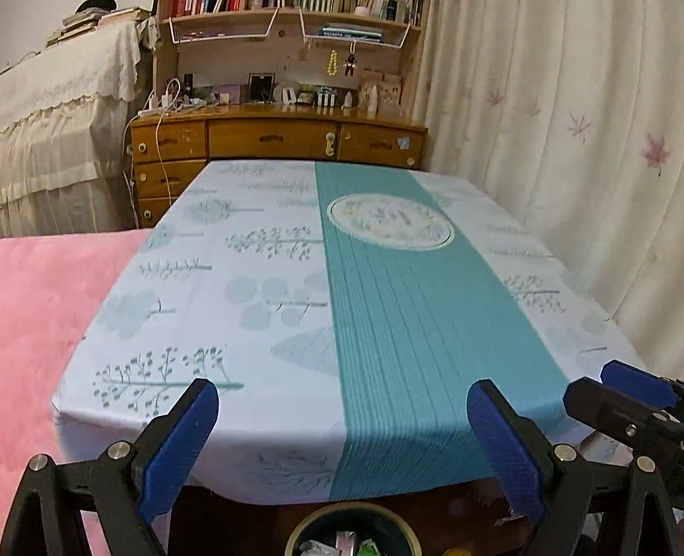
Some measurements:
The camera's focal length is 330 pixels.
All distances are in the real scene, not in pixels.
Between pixel 407,35 and pixel 428,463, the distance is 154.4 cm.
Of the two, pixel 246,542 and pixel 156,351, the farther is pixel 246,542.
Measured from the camera, pixel 212,467 is 20.8 cm away.
